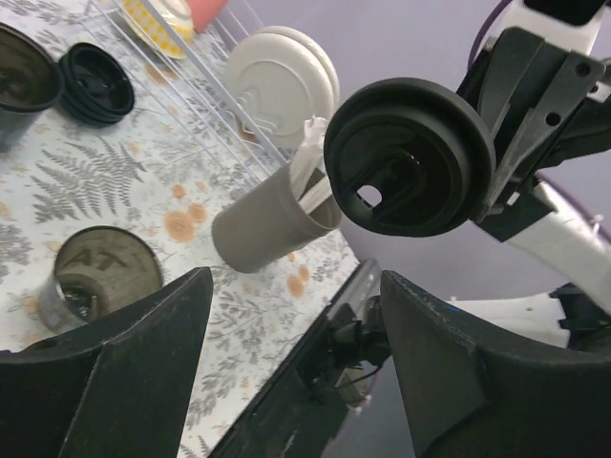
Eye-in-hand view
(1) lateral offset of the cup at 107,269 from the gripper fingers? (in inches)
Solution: About 7.2 in left.
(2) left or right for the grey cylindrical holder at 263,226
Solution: Left, I think.
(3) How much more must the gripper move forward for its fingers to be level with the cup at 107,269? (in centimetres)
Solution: 12.0 cm from the fingertips.
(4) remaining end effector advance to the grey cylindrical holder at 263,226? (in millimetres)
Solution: 231 mm more.
